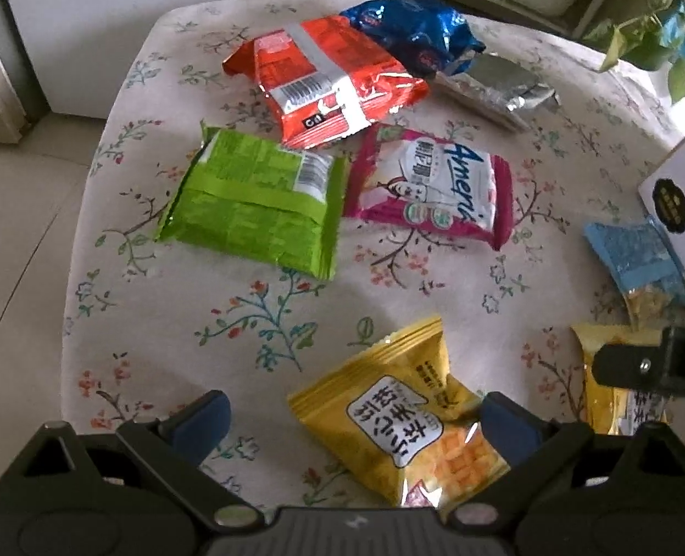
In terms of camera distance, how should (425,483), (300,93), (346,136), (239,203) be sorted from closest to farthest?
(425,483)
(239,203)
(300,93)
(346,136)

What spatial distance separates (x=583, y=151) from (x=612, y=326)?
148mm

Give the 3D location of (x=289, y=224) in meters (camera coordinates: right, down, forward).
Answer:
(-0.023, -0.023, 0.177)

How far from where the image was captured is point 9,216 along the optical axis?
48.1cm

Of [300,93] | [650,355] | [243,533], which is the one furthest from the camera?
[300,93]

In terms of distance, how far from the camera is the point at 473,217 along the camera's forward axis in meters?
0.189

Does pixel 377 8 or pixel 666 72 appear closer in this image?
pixel 377 8

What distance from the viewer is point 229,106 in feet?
0.743

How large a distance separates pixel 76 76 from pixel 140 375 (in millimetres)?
566

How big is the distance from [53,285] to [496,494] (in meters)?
0.571

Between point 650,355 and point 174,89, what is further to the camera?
point 174,89

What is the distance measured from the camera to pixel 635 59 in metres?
0.316

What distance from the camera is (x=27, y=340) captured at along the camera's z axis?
41.5 cm

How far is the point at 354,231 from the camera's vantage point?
193mm

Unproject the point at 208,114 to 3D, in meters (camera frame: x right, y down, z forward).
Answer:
(-0.080, -0.098, 0.222)

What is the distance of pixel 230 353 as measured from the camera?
0.161 metres

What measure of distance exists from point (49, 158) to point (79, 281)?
0.556m

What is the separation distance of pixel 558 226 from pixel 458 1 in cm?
51.5

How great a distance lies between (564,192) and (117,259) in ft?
0.854

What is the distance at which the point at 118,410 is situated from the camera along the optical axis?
14.3cm

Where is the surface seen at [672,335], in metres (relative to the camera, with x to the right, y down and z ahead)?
(0.097, 0.016, 0.091)

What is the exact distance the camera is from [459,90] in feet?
0.762

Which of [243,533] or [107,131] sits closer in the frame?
[243,533]
